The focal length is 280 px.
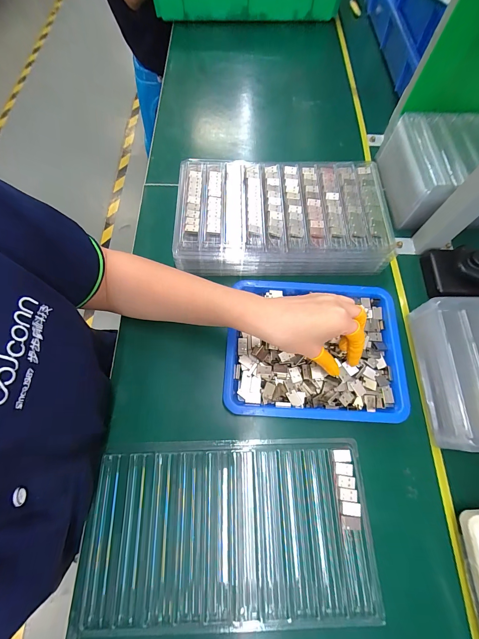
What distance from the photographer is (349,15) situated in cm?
66.0

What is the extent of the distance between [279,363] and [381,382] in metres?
0.125

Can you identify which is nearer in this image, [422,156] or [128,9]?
[422,156]

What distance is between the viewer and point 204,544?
297 millimetres

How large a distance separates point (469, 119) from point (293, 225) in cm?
33.7

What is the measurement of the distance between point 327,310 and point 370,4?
0.840 metres

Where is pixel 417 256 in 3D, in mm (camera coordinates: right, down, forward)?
(271, -95, 424)

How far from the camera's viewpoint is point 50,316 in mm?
219

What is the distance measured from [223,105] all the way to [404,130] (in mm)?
352

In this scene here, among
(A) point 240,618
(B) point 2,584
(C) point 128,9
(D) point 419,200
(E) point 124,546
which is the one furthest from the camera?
(C) point 128,9

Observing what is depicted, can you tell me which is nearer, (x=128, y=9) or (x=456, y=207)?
(x=456, y=207)

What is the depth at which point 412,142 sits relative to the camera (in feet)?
1.525

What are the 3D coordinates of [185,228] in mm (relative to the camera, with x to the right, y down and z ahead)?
(-72, -122, 373)

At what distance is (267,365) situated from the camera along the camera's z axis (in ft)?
1.132

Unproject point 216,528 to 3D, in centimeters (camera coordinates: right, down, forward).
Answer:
(-2.5, 22.7, 30.3)

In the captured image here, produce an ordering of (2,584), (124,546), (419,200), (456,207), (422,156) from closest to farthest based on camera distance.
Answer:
(2,584)
(124,546)
(456,207)
(419,200)
(422,156)

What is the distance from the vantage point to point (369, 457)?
1.065 ft

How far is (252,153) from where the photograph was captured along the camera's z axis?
20.28 inches

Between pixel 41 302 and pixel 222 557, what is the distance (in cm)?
30.5

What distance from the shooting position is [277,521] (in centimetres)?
30.8

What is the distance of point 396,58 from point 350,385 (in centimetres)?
66.2

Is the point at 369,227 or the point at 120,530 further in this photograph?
the point at 369,227

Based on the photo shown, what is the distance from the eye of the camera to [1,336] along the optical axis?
181mm
